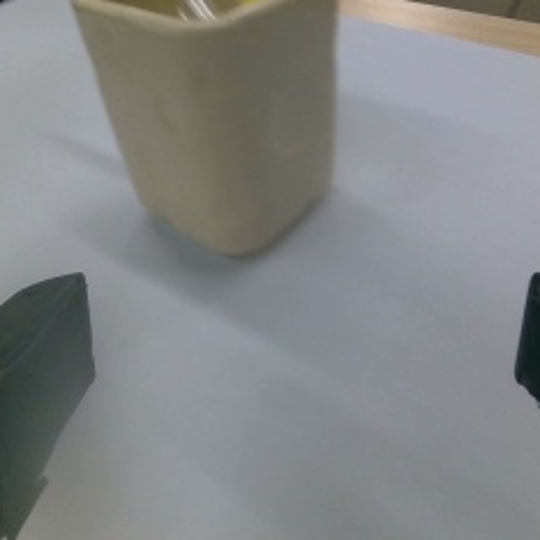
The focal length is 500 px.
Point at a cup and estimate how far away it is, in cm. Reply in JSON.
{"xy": [218, 84], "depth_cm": 16.1}
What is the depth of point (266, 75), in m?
0.170
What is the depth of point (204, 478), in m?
0.166
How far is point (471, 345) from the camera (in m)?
0.190
